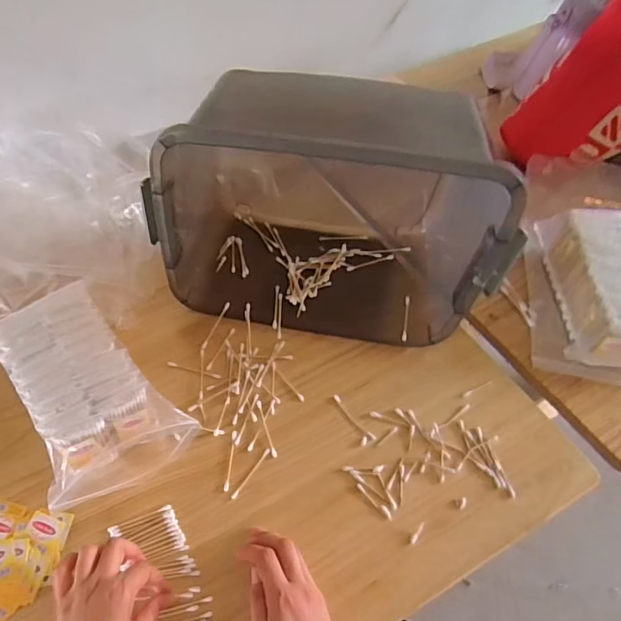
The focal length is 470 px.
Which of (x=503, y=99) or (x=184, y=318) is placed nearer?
(x=184, y=318)

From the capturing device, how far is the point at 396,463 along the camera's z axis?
1.797ft

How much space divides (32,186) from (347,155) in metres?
0.441

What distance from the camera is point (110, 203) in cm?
63.9

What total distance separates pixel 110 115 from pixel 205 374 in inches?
18.52

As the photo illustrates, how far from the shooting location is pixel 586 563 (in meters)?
1.037

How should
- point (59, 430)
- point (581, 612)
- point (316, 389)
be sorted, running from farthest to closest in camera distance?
point (581, 612), point (316, 389), point (59, 430)

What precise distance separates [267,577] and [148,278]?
1.347 feet

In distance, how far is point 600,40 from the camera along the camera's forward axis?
0.776 m

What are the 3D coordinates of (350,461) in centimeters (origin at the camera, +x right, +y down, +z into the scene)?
(4.3, 17.8, 54.5)

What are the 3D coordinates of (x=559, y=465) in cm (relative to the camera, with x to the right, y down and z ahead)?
(27.9, 18.3, 57.5)

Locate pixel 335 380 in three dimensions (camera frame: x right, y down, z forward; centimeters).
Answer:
(2.7, 9.2, 60.4)

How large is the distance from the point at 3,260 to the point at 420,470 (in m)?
0.592

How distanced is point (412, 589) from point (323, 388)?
242mm

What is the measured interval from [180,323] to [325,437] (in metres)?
0.242

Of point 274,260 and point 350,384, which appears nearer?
point 350,384

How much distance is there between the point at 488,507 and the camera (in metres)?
0.539

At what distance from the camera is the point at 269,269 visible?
68.5 cm

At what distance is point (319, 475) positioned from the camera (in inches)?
20.94

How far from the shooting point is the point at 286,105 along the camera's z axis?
0.523 m

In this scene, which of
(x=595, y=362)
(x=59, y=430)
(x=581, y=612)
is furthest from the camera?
(x=581, y=612)

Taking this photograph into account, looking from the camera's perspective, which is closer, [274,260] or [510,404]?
[510,404]

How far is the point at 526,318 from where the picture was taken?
0.709 metres
